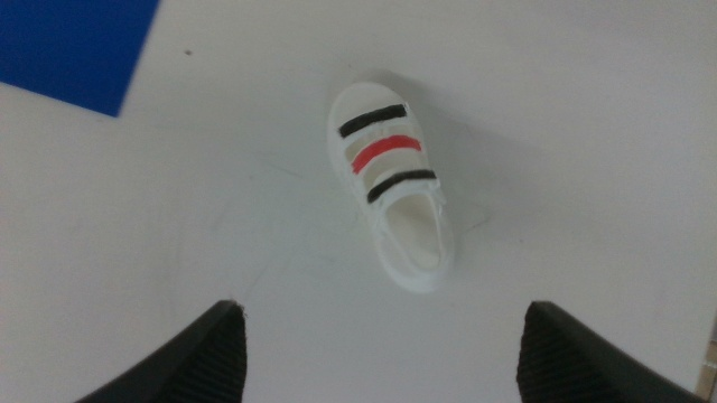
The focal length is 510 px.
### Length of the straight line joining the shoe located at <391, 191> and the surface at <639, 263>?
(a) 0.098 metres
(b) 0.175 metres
(b)

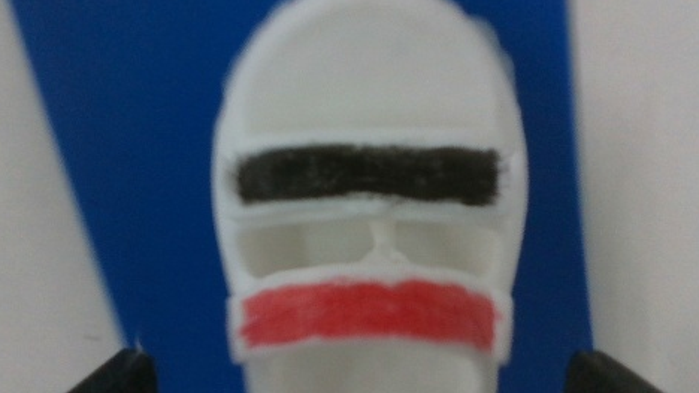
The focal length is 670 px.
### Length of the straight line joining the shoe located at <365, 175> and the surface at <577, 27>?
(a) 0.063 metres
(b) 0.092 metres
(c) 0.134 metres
(a)

